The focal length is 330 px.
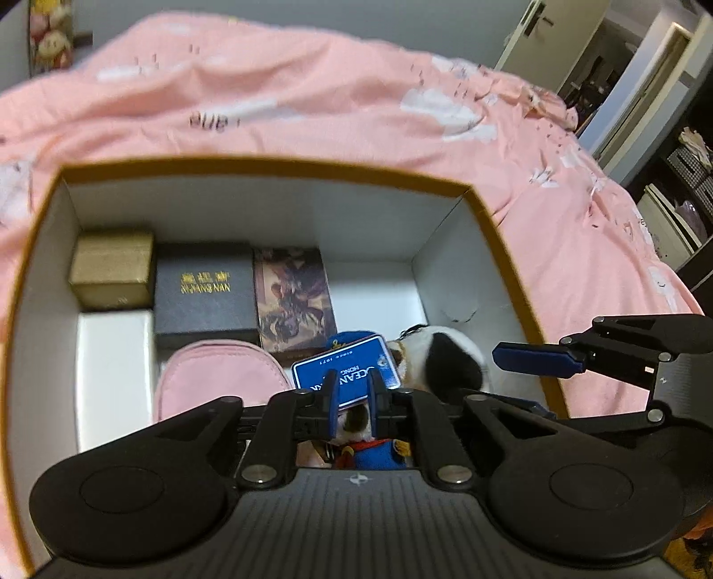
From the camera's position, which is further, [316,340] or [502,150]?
[502,150]

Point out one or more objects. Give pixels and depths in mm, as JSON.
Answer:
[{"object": "pink fabric pouch", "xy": [214, 379], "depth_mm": 169}, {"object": "thin blue card tag", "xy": [352, 365], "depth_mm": 196}, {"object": "glossy illustrated book", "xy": [294, 303], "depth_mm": 246}, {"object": "flat white box", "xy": [116, 356], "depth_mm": 173}, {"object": "gold textured cube box", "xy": [114, 274], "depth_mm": 169}, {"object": "cardboard box", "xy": [276, 167], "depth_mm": 189}]

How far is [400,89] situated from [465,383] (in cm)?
49.7

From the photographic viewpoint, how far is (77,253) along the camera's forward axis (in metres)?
0.161

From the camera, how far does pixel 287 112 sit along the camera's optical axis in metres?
0.376

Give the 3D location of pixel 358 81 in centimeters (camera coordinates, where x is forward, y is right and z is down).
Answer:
(42.0, 0.1, -32.3)

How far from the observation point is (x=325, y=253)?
0.287 meters

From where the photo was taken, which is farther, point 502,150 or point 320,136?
point 502,150

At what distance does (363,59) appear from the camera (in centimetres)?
43.6

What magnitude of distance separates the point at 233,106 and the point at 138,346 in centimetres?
32.8

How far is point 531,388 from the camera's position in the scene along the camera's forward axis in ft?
0.647

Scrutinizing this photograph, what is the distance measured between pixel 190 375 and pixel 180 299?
6.3cm

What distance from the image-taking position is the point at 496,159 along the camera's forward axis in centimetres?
54.1

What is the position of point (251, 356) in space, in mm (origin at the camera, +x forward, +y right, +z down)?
(187, -63, 34)

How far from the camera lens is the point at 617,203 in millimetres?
632

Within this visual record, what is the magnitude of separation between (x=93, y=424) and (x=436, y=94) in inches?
27.22

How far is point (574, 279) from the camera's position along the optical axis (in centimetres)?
27.1

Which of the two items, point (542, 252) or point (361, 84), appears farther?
point (361, 84)
